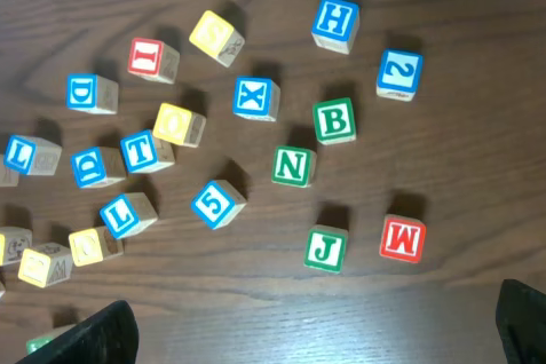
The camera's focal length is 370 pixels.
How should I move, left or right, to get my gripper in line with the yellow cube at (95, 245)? left
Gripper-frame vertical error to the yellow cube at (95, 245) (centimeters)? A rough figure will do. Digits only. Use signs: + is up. -11
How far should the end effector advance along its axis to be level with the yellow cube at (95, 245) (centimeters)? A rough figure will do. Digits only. 21
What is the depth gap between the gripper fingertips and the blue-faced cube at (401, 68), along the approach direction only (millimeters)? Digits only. 220
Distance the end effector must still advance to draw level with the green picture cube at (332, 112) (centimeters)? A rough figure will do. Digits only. 22
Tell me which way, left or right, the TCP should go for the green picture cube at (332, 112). right
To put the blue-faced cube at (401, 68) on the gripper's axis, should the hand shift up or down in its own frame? up
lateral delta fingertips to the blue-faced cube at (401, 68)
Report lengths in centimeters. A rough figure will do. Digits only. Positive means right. +7
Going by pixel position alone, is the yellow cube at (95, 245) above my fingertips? yes
